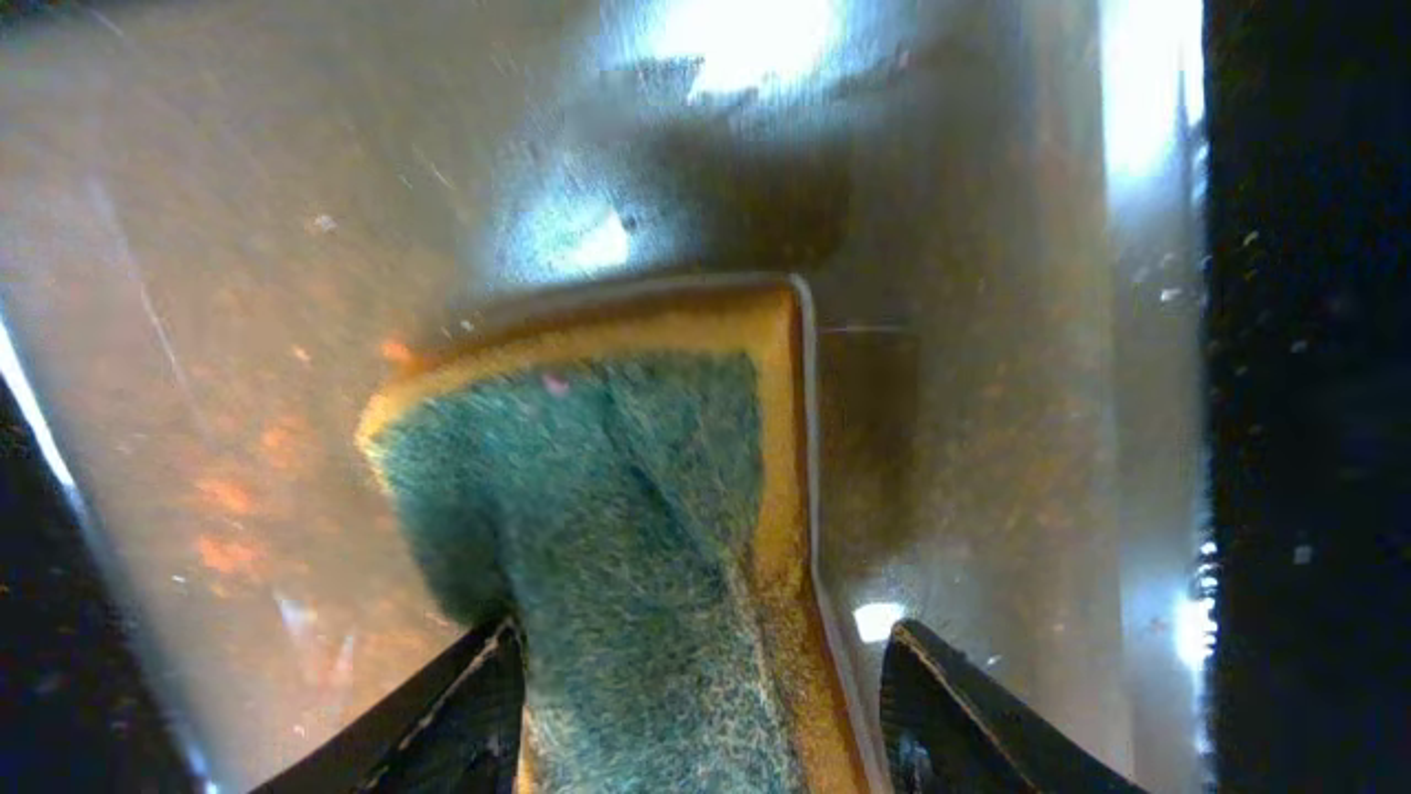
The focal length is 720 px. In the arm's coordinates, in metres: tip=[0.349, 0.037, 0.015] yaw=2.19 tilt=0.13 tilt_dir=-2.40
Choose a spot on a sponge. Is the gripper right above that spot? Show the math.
Sponge: at (585, 451)
Spot straight below the gripper: (698, 647)
Offset right in the picture: about -0.015 m
Offset up in the picture: about 0.028 m
Picture right, in the arm's axes = (cos(yaw), sin(yaw)) = (cos(2.19), sin(2.19)) = (-0.580, 0.814)
Picture up, in the arm's axes = (-sin(yaw), cos(yaw)) = (-0.814, -0.580)
Move = offset right * picture right + offset up * picture up = -0.015 * (-0.580, 0.814) + 0.028 * (-0.814, -0.580) = (-0.014, -0.028) m
Target = tip + move = (0.349, 0.037) + (-0.014, -0.028) = (0.335, 0.009) m
Length of the move = sqrt((-0.014)^2 + (-0.028)^2) = 0.031 m
Lined up (within 0.02 m)? 0.031 >= 0.02, so no
